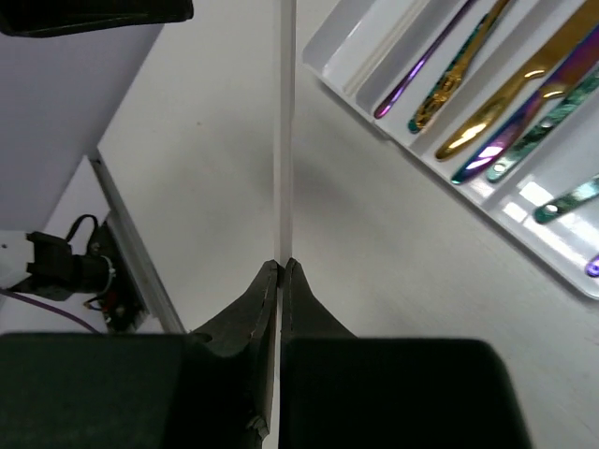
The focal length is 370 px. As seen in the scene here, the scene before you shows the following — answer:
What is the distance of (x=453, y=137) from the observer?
322mm

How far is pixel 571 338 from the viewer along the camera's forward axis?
0.852 ft

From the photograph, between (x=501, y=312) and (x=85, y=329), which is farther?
(x=85, y=329)

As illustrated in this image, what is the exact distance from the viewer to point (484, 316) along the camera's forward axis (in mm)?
294

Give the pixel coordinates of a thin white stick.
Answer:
(285, 112)

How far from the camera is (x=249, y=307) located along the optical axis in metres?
0.10

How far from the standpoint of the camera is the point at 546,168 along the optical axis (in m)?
0.28

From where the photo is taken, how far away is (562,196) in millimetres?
268

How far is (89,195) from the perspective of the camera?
727 millimetres

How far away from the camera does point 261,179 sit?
46.3 centimetres

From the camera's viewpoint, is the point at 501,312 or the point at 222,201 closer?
the point at 501,312

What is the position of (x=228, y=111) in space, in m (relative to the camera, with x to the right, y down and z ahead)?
(-0.101, -0.169, 0.522)

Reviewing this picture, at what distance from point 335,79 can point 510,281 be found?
10.98 inches

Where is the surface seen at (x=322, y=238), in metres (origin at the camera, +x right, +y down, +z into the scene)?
(0.024, 0.009, 0.396)

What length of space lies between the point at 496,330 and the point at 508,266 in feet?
0.17

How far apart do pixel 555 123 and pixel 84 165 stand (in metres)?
0.81

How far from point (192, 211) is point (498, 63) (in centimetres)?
41.3

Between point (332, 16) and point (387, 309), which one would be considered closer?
point (387, 309)
